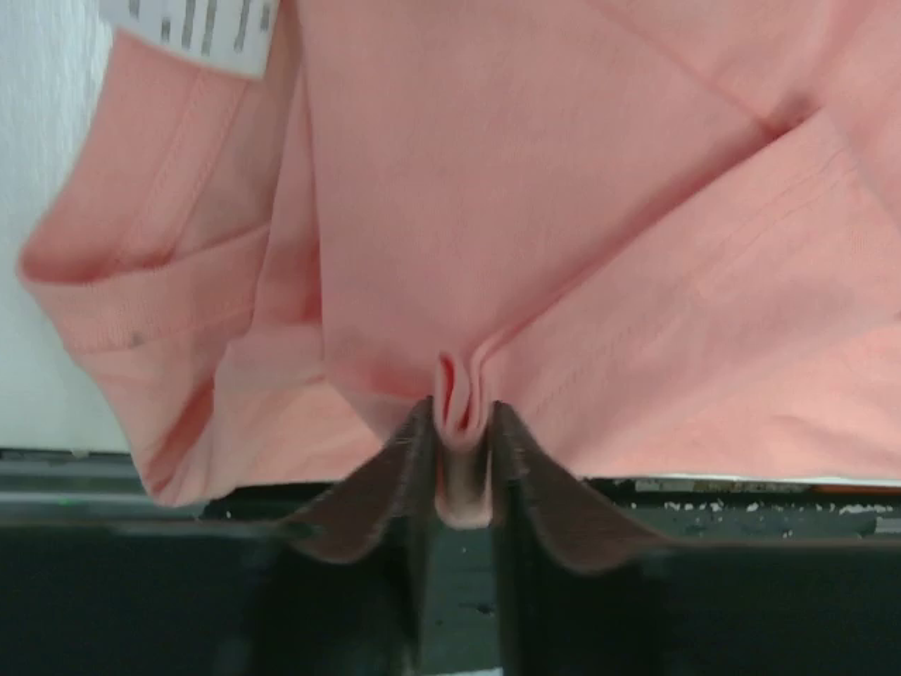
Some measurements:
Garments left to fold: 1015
Tell me how much farther the gripper must advance to line up with the salmon-pink t-shirt @ column 593, row 183. (Unit: cm) Tell me briefly. Answer: 6.6 centimeters.
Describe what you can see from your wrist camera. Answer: A crumpled piece of pink fabric with stitched seams lies over the edge of a pale surface. Dark gripper fingers at the bottom have a fold of the fabric between them, and a striped black-and-white item is partly visible at the top left.
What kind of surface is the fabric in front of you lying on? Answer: A pale, flat surface
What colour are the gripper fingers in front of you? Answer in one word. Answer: Black
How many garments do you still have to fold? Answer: I still have 1015 garments to fold.
